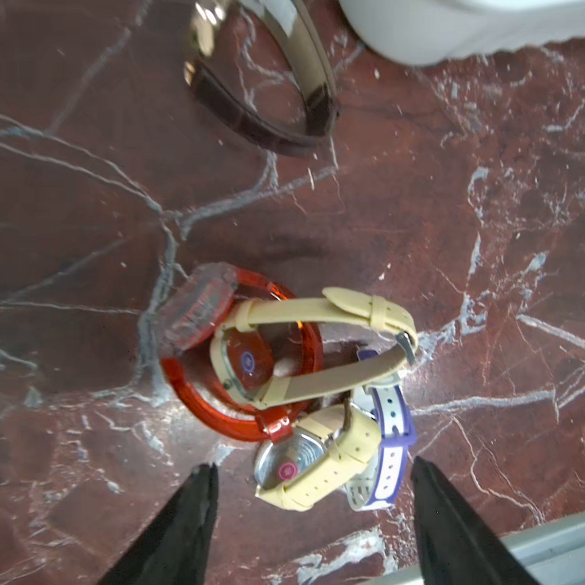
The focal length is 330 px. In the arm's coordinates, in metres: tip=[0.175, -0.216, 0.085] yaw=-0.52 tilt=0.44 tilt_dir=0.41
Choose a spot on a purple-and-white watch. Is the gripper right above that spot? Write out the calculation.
Purple-and-white watch: pixel (372, 490)
Where the gripper would land: (283, 400)
Gap right in the image ≈ 0.037 m
Gap up in the image ≈ -0.039 m
Image right, in the arm's axes = (cos(yaw), sin(yaw)) = (cos(-0.52), sin(-0.52)) = (0.868, -0.497)
Image up, in the arm's axes = (-sin(yaw), cos(yaw)) = (0.497, 0.868)
Move = gap right × image right + gap up × image up = 0.037 × (0.868, -0.497) + (-0.039) × (0.497, 0.868) = (0.013, -0.052) m
Target = tip + move = (0.175, -0.216) + (0.013, -0.052) = (0.188, -0.268) m
Length of the move = √(0.013² + (-0.052)²) = 0.054 m
Lined up (within 0.02 m)? 0.054 ≥ 0.02, so no
